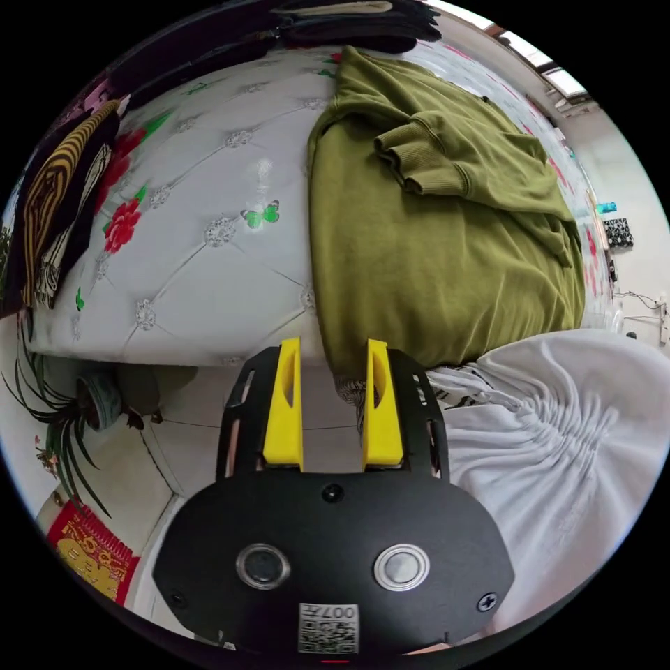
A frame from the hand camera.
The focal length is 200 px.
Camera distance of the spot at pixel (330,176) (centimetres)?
Seen from the camera, the spot at pixel (330,176) lies at a depth of 15.0 cm.
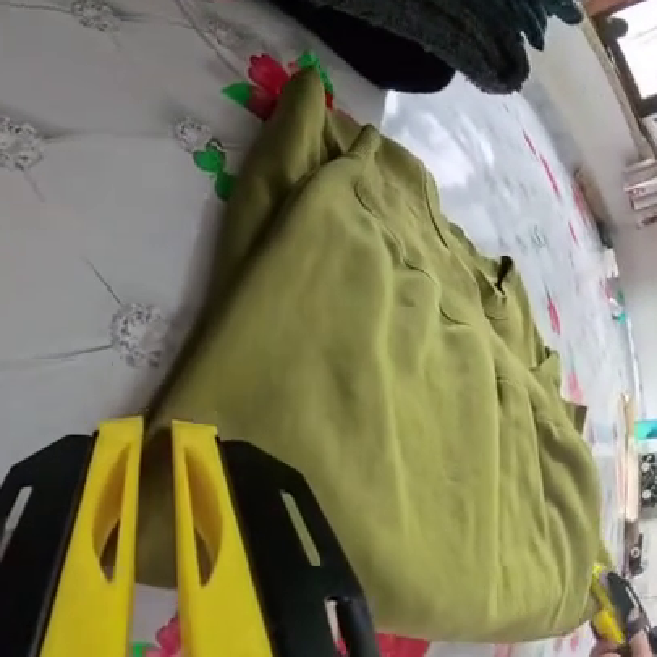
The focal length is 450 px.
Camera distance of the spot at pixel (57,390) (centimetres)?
Seen from the camera, the spot at pixel (57,390) lies at a depth of 15.9 cm.
